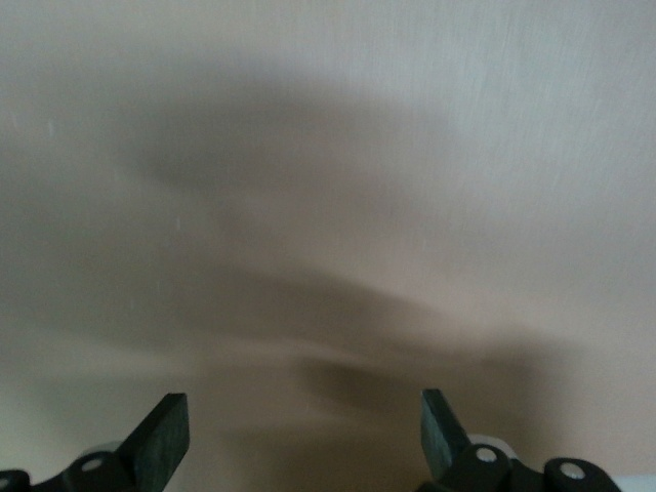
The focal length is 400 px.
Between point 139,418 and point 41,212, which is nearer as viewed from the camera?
point 41,212

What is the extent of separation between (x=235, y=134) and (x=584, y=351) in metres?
0.186

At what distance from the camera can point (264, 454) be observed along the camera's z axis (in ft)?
0.756

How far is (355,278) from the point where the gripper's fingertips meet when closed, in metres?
0.056

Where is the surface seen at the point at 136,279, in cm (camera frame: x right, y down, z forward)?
(-9.4, 1.4, 19.0)

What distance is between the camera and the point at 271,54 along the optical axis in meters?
0.147

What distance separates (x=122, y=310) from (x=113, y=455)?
0.103m

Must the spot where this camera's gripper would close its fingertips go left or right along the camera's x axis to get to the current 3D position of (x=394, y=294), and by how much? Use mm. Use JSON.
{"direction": "right", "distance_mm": 39}

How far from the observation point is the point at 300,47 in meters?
0.146

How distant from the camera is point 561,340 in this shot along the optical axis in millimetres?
185

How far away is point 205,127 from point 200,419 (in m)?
0.160

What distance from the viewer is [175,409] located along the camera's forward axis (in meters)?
0.139

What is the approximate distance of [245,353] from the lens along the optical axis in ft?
0.665

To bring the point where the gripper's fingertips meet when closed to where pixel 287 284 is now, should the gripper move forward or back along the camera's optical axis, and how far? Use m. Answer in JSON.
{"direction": "forward", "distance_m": 0.021}

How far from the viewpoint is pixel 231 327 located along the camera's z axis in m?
0.197

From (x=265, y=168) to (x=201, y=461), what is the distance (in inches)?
7.24

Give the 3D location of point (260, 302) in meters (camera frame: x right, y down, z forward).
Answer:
(-0.034, 0.025, 0.190)

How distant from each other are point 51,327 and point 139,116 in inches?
4.95

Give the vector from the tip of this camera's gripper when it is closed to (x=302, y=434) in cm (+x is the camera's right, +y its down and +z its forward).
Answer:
(-0.6, 4.1, 5.7)

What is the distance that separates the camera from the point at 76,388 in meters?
0.222

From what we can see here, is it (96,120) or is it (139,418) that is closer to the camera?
(96,120)

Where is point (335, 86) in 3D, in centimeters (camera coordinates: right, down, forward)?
(0.2, -6.2, 15.0)

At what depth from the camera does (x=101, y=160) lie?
168 mm

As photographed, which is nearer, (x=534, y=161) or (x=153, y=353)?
(x=534, y=161)

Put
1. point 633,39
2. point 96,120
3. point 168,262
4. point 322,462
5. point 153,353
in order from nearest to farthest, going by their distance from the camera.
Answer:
point 633,39, point 96,120, point 168,262, point 153,353, point 322,462

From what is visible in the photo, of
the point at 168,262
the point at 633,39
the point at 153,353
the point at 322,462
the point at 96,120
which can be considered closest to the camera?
the point at 633,39

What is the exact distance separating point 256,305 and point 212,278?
0.025m
